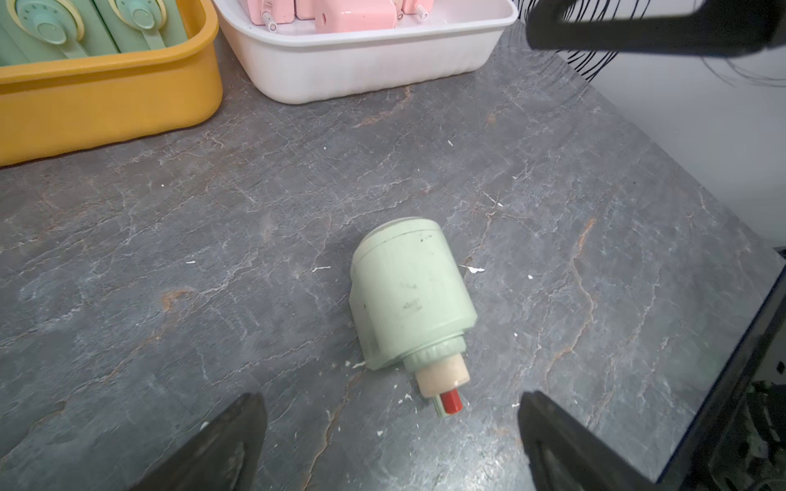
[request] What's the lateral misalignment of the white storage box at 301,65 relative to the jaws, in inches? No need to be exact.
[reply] Left: 3 in
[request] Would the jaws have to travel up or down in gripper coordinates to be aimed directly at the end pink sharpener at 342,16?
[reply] Up
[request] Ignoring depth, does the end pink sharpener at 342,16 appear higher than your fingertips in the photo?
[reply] Yes
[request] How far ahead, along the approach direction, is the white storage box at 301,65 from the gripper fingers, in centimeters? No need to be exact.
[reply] Approx. 23 cm
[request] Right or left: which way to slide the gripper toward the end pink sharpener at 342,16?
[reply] Left
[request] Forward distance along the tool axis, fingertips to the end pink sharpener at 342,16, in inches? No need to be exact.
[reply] Approx. 10 in
